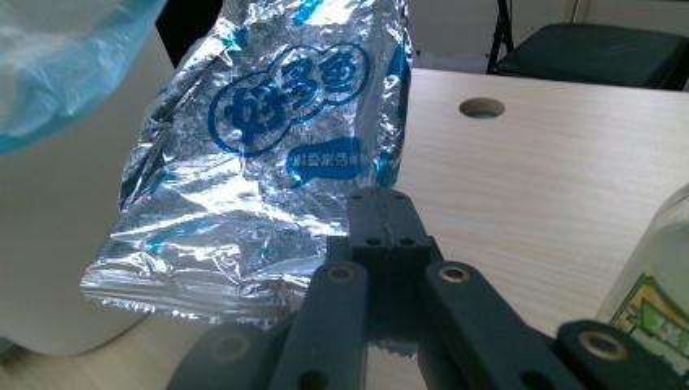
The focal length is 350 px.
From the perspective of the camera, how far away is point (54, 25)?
0.151 m

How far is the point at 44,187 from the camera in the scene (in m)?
0.184

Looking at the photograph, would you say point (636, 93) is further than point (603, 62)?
No

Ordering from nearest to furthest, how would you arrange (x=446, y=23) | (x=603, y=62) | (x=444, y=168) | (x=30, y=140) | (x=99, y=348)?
(x=30, y=140) < (x=99, y=348) < (x=444, y=168) < (x=603, y=62) < (x=446, y=23)

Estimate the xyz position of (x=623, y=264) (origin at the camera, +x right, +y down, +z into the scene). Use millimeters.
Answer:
(189, 47, 237)

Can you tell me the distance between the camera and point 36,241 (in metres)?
0.194

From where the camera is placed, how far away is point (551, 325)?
21.2 centimetres

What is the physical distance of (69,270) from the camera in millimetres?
213

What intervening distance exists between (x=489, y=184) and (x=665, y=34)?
1.100 metres

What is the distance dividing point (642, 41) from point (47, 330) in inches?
53.43

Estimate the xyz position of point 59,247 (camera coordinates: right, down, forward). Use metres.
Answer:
(-0.165, 0.031, 0.203)

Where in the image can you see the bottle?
(650,275)

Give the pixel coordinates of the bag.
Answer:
(268, 153)

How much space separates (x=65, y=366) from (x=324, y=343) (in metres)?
0.286

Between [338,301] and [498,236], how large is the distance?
0.237m

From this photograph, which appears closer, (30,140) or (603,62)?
(30,140)

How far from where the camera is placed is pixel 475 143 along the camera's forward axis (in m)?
0.359

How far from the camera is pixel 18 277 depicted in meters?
0.197

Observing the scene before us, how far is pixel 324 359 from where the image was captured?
0.165 feet
